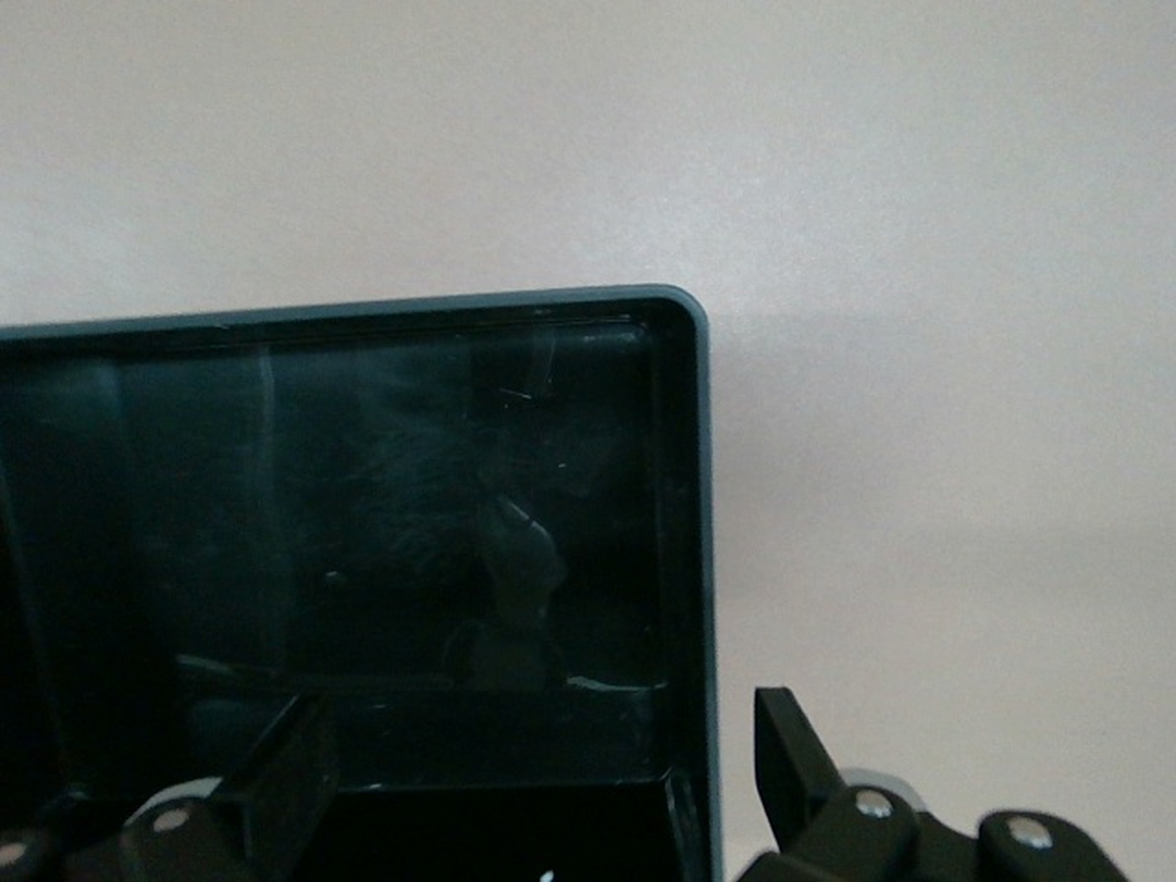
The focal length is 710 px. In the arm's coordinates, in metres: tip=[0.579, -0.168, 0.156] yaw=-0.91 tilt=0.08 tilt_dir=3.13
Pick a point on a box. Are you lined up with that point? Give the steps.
Box: at (423, 513)
Spot straight below the gripper: (582, 514)
Gap right in the picture ≈ -0.072 m
Gap up in the picture ≈ 0.000 m
Picture right, in the arm's axes = (cos(yaw), sin(yaw)) = (cos(-0.91), sin(-0.91)) = (0.614, -0.790)
Picture up, in the arm's axes = (-sin(yaw), cos(yaw)) = (0.790, 0.614)
Move = gap right × picture right + gap up × picture up = -0.072 × (0.614, -0.790) + 0.000 × (0.790, 0.614) = (-0.044, 0.057) m
Goal = tip + move = (0.579, -0.168) + (-0.044, 0.057) = (0.535, -0.111) m
Distance to move = √((-0.044)² + 0.057²) = 0.072 m
Lined up (within 0.02 m)? 0.072 ≥ 0.02, so no
